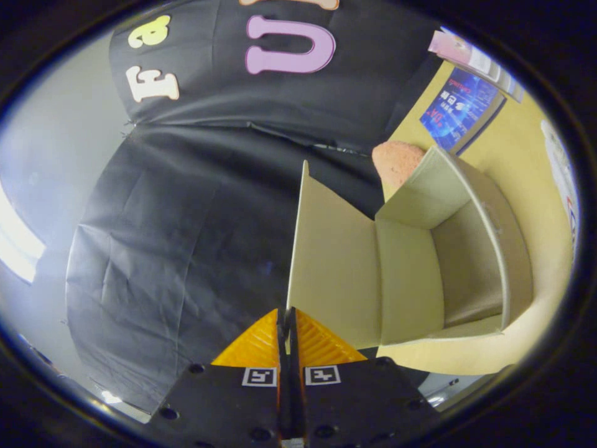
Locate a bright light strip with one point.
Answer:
[7,236]

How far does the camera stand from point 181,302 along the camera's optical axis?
530 millimetres

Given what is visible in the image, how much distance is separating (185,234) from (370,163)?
32.30 inches

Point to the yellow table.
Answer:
[530, 155]

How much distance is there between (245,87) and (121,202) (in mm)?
688

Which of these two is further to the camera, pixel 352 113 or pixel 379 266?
pixel 352 113

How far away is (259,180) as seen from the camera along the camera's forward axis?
71.1cm

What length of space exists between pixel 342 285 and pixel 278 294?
1.485 ft

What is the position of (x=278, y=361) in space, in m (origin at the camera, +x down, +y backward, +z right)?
(0.074, -0.075, -0.008)

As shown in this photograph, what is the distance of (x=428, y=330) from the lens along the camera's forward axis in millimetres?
242

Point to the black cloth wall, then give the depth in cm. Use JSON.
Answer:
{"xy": [181, 249], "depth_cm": 57.9}

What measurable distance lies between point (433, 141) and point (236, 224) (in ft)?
2.154

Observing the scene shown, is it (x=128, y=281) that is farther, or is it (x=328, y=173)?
(x=328, y=173)

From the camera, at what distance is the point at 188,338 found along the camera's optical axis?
0.498 meters

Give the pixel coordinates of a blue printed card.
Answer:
(461,106)

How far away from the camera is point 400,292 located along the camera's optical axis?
263mm

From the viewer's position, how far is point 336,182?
2.634 ft

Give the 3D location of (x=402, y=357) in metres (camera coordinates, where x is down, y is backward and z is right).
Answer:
(0.345, -0.325, 0.247)

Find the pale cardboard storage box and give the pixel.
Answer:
[467,261]

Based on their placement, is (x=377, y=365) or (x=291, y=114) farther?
(x=291, y=114)

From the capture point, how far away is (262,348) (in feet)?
0.281

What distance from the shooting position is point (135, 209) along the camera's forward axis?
1.877 ft
